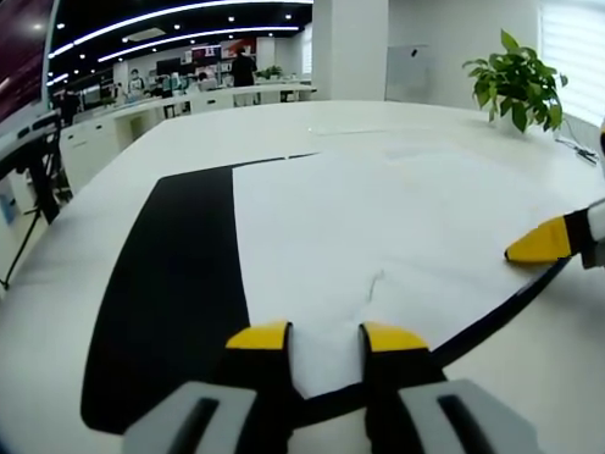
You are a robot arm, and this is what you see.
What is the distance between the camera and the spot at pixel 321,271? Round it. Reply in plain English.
The camera sees the spot at pixel 321,271 at a depth of 16 centimetres.

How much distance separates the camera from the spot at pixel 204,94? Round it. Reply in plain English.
The distance between the lens and the spot at pixel 204,94 is 191 centimetres.

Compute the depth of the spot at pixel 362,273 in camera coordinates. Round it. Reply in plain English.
From where the picture was taken, the spot at pixel 362,273 is about 15 centimetres away.

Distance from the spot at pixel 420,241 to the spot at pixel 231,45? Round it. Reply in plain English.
From the spot at pixel 231,45 to the spot at pixel 420,241 it is 742 centimetres.

